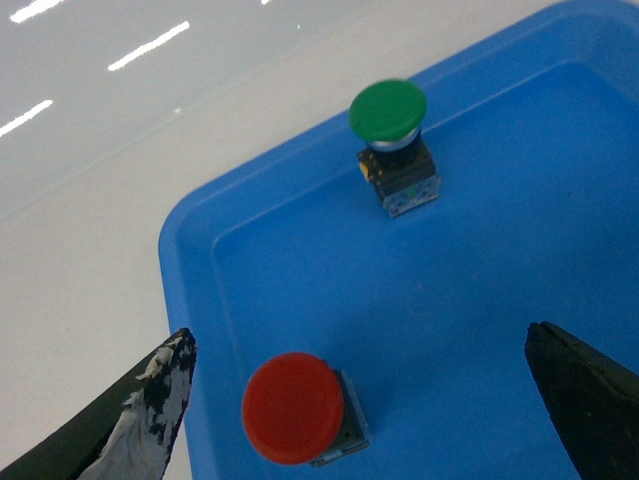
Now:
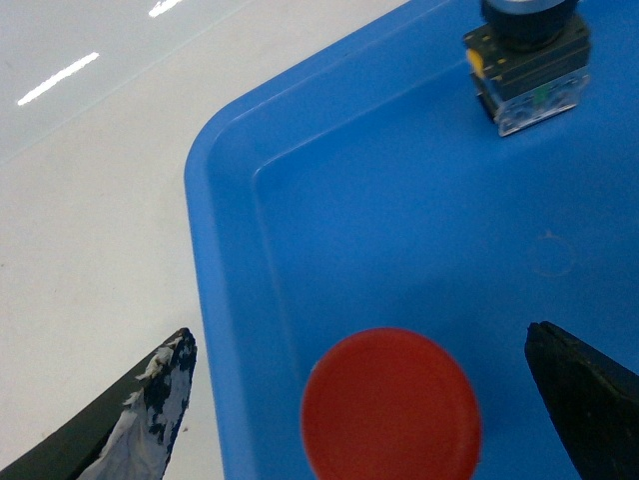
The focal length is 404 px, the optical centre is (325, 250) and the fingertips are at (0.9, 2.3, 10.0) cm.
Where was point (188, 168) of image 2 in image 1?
[161, 238]
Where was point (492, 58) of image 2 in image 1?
[374, 170]
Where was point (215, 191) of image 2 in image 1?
[183, 256]
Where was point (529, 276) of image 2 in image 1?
[408, 316]
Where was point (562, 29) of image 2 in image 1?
[415, 154]
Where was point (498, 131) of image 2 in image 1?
[388, 213]
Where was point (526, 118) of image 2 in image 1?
[406, 205]
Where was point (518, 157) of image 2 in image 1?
[402, 231]
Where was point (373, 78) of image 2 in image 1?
[300, 174]
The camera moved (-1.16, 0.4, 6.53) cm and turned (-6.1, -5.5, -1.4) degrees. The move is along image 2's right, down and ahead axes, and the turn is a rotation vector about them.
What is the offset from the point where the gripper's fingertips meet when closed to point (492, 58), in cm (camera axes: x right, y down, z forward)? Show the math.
In image 1: (374, 170)
Lens distortion: small
Without the rotation = (374, 170) rotated by (6.1, 5.5, 1.4) degrees = (418, 124)
Parallax in x = 418 - 492 = -74 px
Pixels from centre = 418 - 325 = 93 px
Depth = (focal length * move right - pixels from centre * move ahead) / parallax = (404 * (-1.16) - 93 * 6.53) / (-74) = (-468.64 - 607.29) / (-74) = -1075.93 / (-74) = 14.5 cm
Right of the camera = (x - centre x) * depth / focal length = (492 - 325) * 14.5 / 404 = 6.0 cm
Down from the camera = (y - centre y) * depth / focal length = (58 - 250) * 14.5 / 404 = -6.9 cm
Offset = (right, down, depth) - fingertips = (6.0, -6.9, 14.5) - (0.9, 2.3, 10.0) = (5.1, -9.2, 4.5) cm
Between the fingers? no
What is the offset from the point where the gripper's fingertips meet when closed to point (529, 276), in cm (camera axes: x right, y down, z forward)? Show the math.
In image 1: (408, 316)
Lens distortion: small
Without the rotation = (408, 316) rotated by (6.1, 5.5, 1.4) degrees = (447, 276)
Parallax in x = 447 - 529 = -82 px
Pixels from centre = 447 - 325 = 122 px
Depth = (focal length * move right - pixels from centre * move ahead) / parallax = (404 * (-1.16) - 122 * 6.53) / (-82) = (-468.64 - 796.66) / (-82) = -1265.3 / (-82) = 15.4 cm
Right of the camera = (x - centre x) * depth / focal length = (529 - 325) * 15.4 / 404 = 7.8 cm
Down from the camera = (y - centre y) * depth / focal length = (276 - 250) * 15.4 / 404 = 1.0 cm
Offset = (right, down, depth) - fingertips = (7.8, 1.0, 15.4) - (0.9, 2.3, 10.0) = (6.9, -1.3, 5.4) cm
Between the fingers? no
